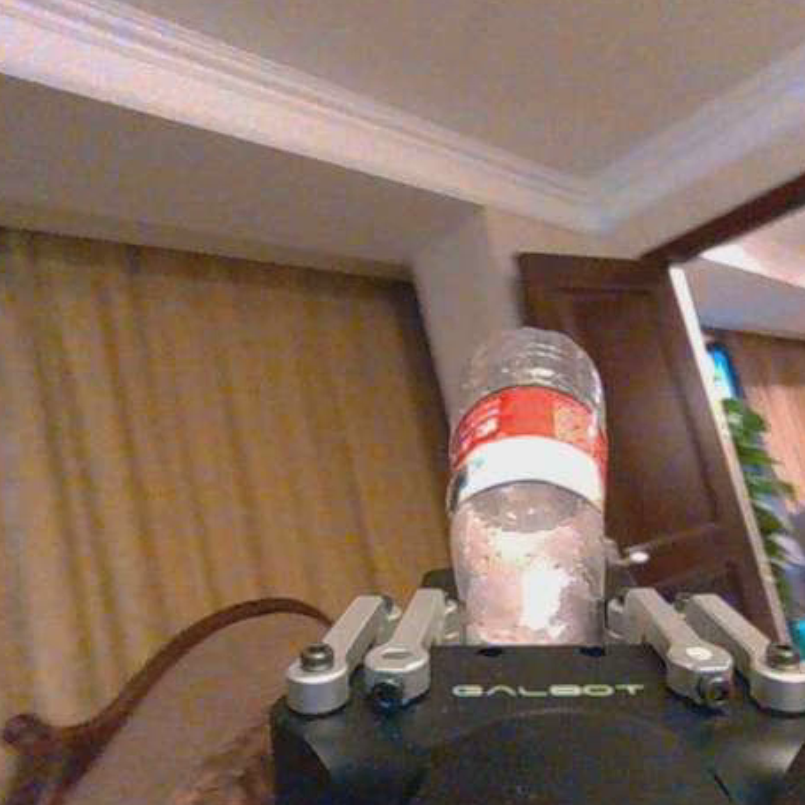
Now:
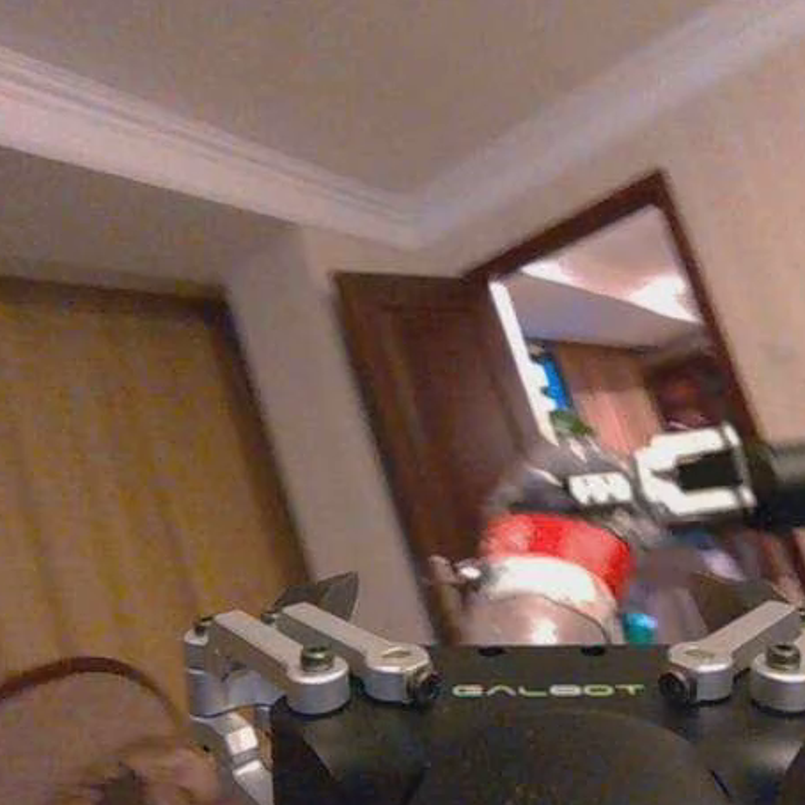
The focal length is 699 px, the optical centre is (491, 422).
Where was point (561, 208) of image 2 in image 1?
[750, 188]
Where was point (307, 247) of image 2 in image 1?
[491, 229]
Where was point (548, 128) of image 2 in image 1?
[741, 104]
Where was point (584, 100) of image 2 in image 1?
[783, 72]
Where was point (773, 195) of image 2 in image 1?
out of view
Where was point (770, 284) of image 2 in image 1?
out of view
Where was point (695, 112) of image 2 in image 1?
out of view
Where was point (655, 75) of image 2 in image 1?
out of view
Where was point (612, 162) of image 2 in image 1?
out of view
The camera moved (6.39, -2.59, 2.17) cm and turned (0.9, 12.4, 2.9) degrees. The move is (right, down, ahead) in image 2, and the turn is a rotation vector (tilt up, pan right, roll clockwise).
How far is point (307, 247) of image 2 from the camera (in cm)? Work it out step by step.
In image 1: (491, 229)
Lens distortion: small
Without the rotation = (491, 229) rotated by (-0.9, -12.4, -2.9) degrees = (328, 240)
Parallax in x = 328 - 307 = 21 px
Pixels from centre = 328 - 491 = -163 px
Depth = (focal length × move right - pixels from centre × move ahead) / parallax = (699 × 6.39 - (-163) × 2.17) / 21 = (4466.61 - (-353.71)) / 21 = 4820.32 / 21 = 229.5 cm
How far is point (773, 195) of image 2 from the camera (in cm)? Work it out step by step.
In image 1: out of view, so can't triangulate
Depth ≈ 207.1 cm
